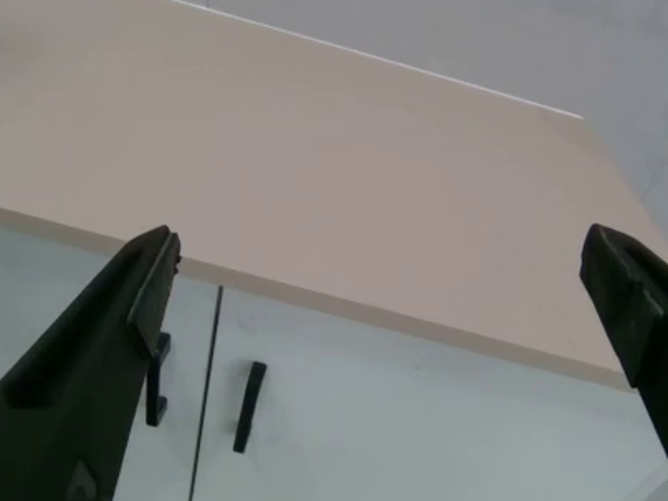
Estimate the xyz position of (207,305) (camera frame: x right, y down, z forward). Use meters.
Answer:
(-0.104, 0.045, 0.446)

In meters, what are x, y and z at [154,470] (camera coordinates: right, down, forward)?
(-0.215, 0.264, 0.645)

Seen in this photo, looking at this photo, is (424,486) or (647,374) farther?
(424,486)

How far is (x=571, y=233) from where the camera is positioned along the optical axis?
464 millimetres

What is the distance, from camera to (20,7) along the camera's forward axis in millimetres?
555

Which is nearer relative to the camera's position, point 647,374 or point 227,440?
point 647,374

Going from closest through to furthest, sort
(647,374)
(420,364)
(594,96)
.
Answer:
(647,374), (420,364), (594,96)

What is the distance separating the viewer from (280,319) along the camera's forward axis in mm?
444

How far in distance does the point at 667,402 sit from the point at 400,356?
0.372 m

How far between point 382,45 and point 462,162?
1.358 ft

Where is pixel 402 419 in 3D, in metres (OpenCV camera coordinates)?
(0.066, 0.162, 0.512)

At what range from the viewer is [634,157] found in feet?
3.082

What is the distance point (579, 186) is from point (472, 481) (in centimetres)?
32.6

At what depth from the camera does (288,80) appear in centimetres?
55.8

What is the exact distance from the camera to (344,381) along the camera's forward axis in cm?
48.7

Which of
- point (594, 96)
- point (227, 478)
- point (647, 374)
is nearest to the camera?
point (647, 374)

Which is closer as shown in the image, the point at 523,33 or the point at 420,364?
the point at 420,364

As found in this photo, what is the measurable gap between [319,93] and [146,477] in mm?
503

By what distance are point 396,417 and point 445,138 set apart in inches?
10.98

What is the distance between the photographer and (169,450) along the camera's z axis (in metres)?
0.611

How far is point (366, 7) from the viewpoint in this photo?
0.820 m

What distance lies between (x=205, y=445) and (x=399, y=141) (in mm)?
387

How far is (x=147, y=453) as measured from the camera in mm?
623
